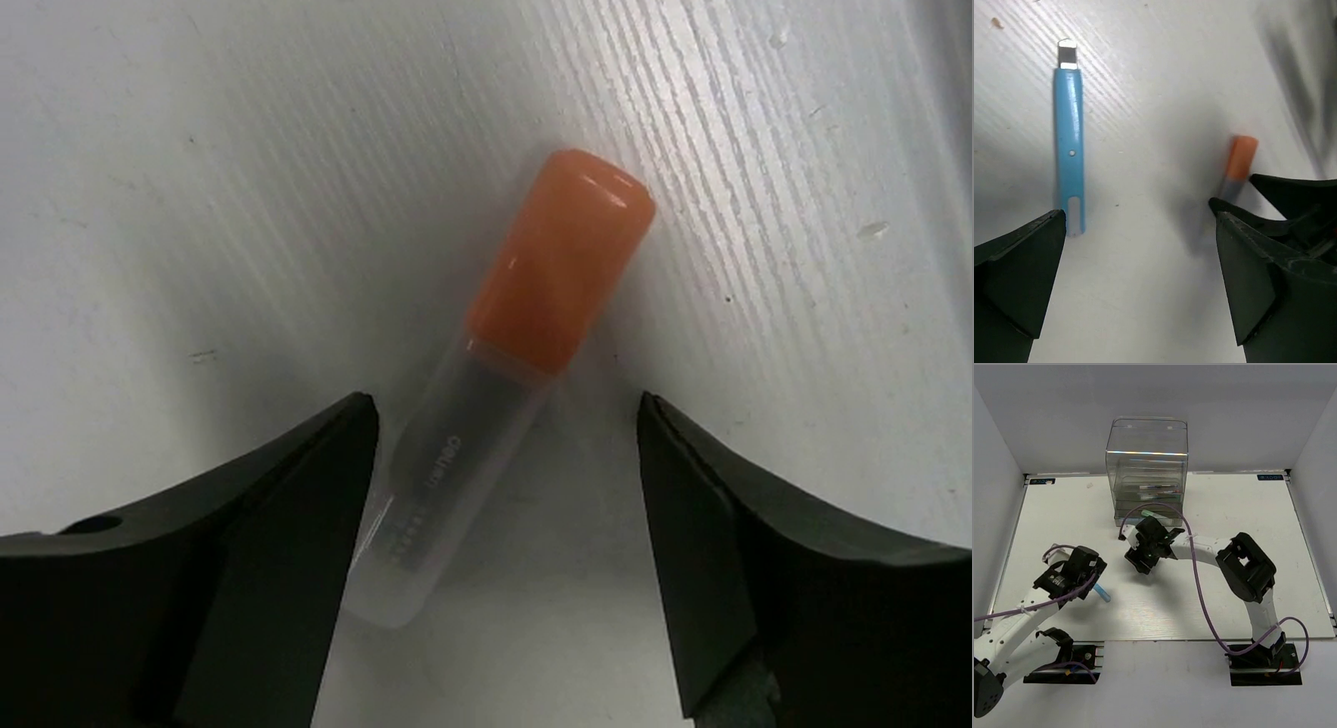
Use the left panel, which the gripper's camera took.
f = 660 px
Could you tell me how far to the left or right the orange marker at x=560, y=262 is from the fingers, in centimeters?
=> 1.1cm right
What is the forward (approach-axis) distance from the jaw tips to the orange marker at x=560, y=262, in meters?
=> 0.008m
